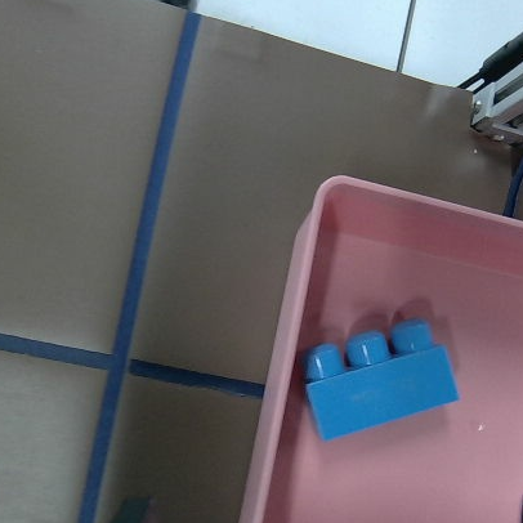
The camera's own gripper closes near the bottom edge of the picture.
Input: How far left or right should I steer the arm to line up with the blue block at <383, 388>?
Output: Right by 41 millimetres
Input: How far back from the lens is the blue block at <383, 388>?
Output: 376 millimetres
